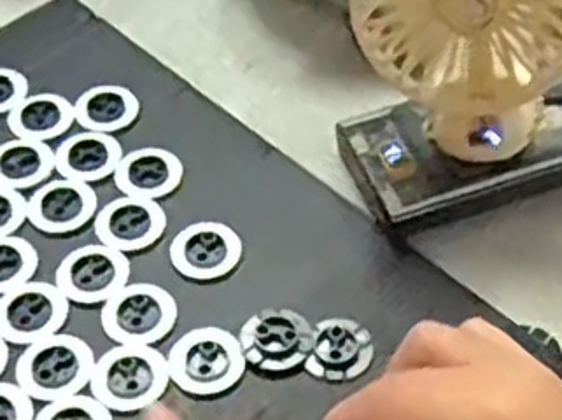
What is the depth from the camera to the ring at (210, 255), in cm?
44.4
